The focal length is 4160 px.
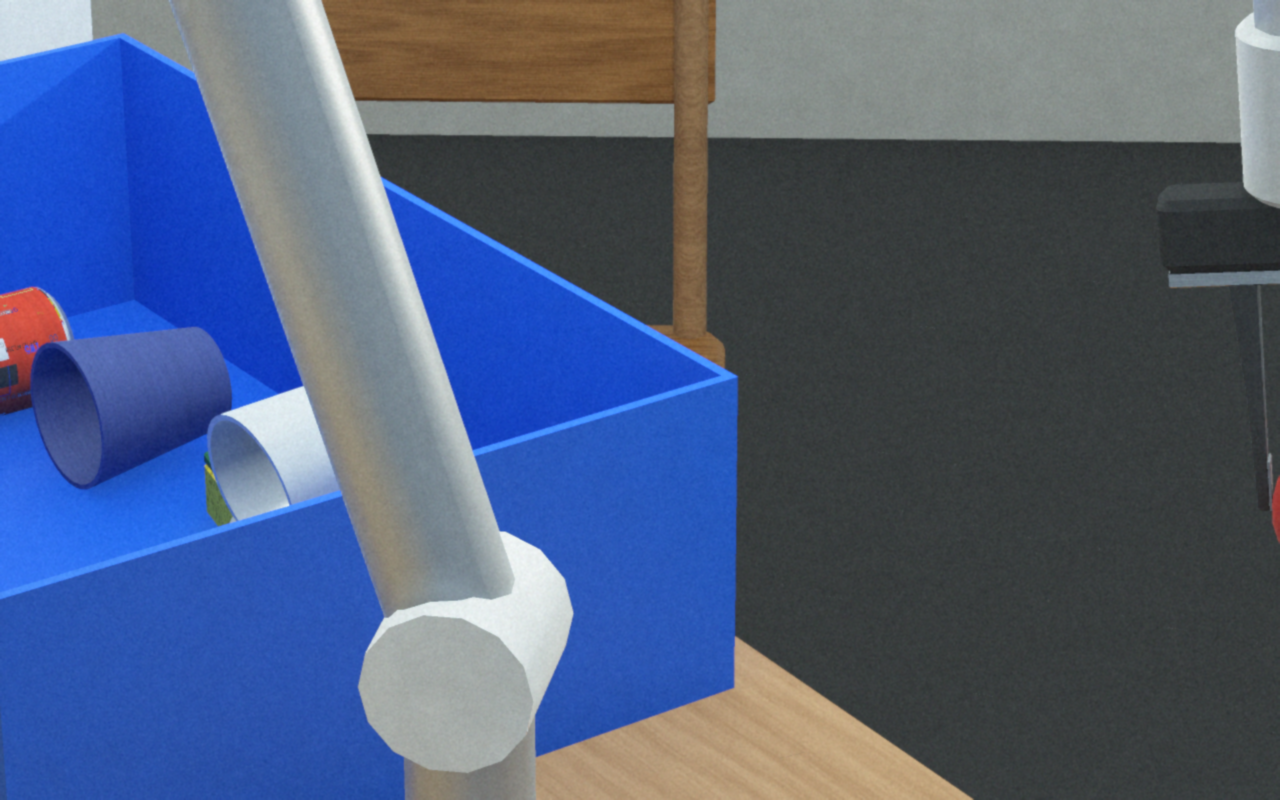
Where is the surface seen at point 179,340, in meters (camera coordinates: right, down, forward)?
(-0.252, -0.032, 2.272)

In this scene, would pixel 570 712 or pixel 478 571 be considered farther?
pixel 570 712

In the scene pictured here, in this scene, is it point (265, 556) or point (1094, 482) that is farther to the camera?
point (1094, 482)

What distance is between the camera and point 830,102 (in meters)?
5.18

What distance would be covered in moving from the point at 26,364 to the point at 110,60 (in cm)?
21.5

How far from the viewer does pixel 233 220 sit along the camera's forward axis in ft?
7.79

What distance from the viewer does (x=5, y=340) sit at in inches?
91.17

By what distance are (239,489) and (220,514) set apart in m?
0.19

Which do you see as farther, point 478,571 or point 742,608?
point 742,608

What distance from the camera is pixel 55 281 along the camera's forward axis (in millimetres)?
2465

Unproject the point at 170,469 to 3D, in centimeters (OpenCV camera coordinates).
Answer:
(-25.8, 3.8, 229.0)

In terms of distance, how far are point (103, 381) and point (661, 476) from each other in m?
0.38

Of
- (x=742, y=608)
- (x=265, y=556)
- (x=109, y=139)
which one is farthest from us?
(x=742, y=608)

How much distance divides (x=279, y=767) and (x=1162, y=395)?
269.8cm

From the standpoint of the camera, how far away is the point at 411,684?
1.67 metres

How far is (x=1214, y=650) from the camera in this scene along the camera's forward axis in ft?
13.04

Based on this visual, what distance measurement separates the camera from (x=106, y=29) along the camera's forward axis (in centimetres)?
516.8

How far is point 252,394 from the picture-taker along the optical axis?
2379 millimetres

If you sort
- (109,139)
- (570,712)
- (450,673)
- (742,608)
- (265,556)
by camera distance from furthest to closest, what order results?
1. (742,608)
2. (109,139)
3. (570,712)
4. (265,556)
5. (450,673)

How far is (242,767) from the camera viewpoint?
1900 mm

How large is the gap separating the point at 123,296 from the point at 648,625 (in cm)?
59.7

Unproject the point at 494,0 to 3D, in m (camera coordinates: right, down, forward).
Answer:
(-0.119, -0.326, 3.398)

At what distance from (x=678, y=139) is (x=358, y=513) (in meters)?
1.80
